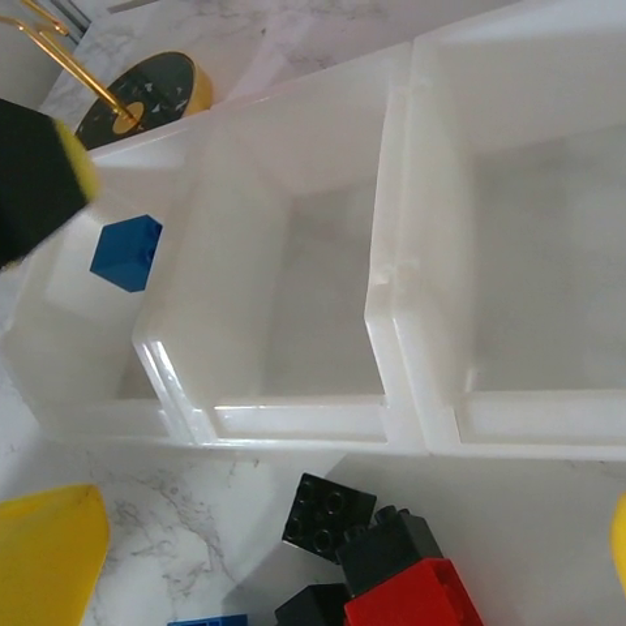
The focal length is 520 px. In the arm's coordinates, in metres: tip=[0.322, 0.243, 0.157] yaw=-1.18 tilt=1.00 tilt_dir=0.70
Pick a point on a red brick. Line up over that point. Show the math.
Red brick: at (415, 599)
Where the gripper would land: (513, 559)
Gap right in the image ≈ -0.031 m
Gap up in the image ≈ -0.014 m
Image right, in the arm's axes = (cos(yaw), sin(yaw)) = (cos(-1.18), sin(-1.18)) = (0.381, -0.925)
Image up, in the arm's axes = (-sin(yaw), cos(yaw)) = (0.925, 0.381)
Move = gap right × image right + gap up × image up = -0.031 × (0.381, -0.925) + (-0.014) × (0.925, 0.381) = (-0.025, 0.023) m
Target = tip + move = (0.322, 0.243) + (-0.025, 0.023) = (0.297, 0.266) m
Length of the move = √((-0.025)² + 0.023²) = 0.034 m
Lined up to begin with (within 0.02 m)? 0.034 ≥ 0.02, so no
